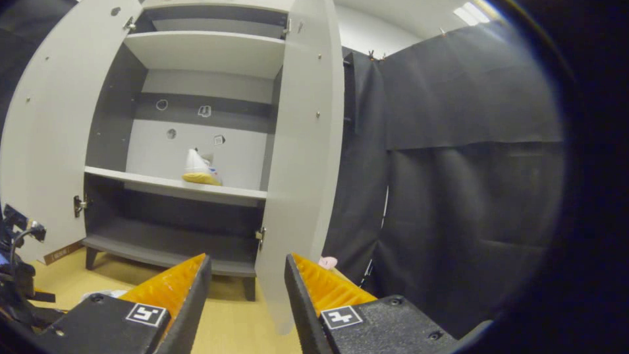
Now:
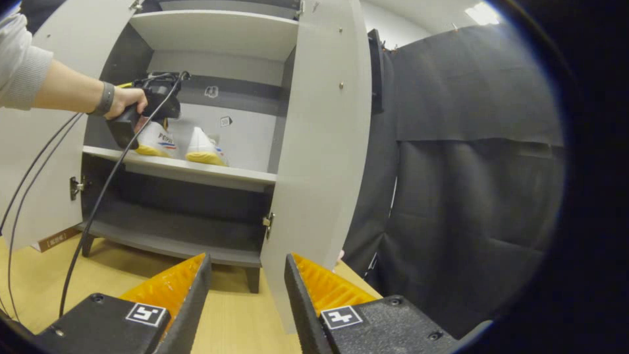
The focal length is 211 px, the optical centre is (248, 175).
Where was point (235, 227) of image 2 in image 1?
[230, 241]
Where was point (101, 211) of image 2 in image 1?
[104, 227]
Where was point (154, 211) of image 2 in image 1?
[153, 227]
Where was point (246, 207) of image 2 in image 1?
[240, 222]
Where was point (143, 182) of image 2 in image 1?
[141, 199]
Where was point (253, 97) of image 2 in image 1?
[244, 116]
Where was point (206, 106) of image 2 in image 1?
[200, 125]
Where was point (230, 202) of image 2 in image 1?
[225, 216]
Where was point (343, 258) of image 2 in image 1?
[337, 266]
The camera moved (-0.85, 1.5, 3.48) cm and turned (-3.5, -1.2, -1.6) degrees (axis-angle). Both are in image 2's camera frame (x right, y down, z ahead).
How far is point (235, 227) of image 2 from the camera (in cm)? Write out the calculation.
Match in image 1: (230, 241)
Lens distortion: too large to triangulate
Depth ≈ 58.7 cm
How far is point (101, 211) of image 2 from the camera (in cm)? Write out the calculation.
Match in image 1: (104, 227)
Lens distortion: too large to triangulate
Depth ≈ 48.0 cm
